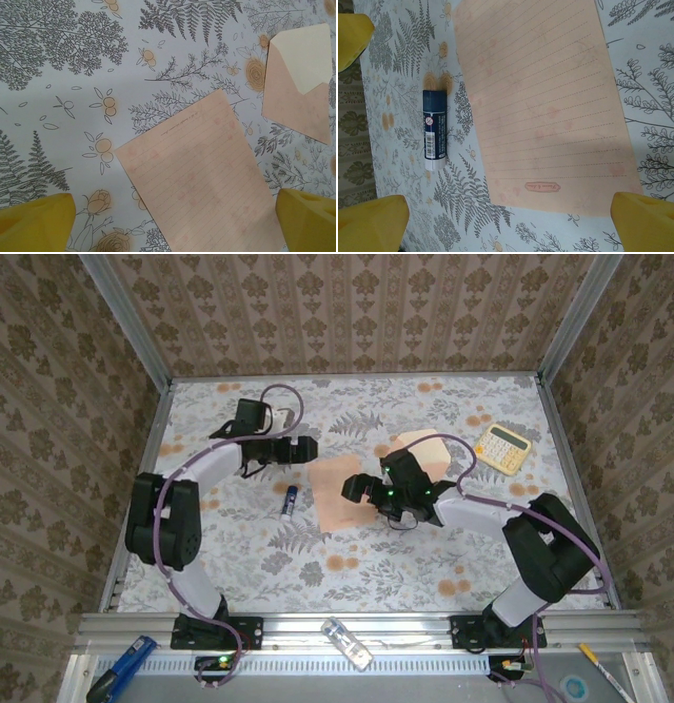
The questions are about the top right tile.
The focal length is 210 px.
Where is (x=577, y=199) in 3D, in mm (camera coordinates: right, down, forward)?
(50, 52, 143)

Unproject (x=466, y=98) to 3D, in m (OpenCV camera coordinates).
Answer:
(-0.044, -0.029, 0.220)

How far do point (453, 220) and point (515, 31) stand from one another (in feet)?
0.792

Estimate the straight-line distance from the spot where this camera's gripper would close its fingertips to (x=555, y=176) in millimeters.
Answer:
70

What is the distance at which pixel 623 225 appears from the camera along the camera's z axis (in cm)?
8.7

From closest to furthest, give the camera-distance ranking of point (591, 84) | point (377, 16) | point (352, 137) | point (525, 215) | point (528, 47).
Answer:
1. point (591, 84)
2. point (528, 47)
3. point (525, 215)
4. point (377, 16)
5. point (352, 137)

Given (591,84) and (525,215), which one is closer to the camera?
(591,84)

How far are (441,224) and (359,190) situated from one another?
1.407 ft

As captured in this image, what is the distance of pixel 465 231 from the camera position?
25.3 cm

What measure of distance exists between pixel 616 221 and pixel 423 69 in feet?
0.909

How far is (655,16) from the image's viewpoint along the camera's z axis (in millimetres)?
103

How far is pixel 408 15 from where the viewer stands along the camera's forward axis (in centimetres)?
29.5

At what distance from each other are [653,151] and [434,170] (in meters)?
0.223

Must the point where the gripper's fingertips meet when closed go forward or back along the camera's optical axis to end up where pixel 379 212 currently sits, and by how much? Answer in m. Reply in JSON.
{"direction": "back", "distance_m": 0.018}

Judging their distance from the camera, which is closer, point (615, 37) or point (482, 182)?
point (615, 37)

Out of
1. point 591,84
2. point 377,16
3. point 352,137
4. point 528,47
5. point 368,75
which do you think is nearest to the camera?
point 591,84

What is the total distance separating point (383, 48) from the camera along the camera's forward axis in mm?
381

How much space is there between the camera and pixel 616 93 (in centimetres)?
11.9

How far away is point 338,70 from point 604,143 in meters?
0.260

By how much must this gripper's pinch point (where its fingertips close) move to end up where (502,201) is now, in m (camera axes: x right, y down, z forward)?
(-0.006, 0.037, 0.105)

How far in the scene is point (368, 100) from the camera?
0.497m

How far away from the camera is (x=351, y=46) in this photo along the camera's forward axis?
0.205m

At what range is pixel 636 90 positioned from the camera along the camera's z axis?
0.112m

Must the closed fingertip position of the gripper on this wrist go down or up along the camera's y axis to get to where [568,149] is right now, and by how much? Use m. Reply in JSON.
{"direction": "up", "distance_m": 0.019}

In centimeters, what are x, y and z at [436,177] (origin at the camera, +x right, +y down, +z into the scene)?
(-10.2, 7.4, 29.1)

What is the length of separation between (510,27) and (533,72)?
46mm

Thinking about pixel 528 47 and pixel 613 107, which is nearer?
pixel 613 107
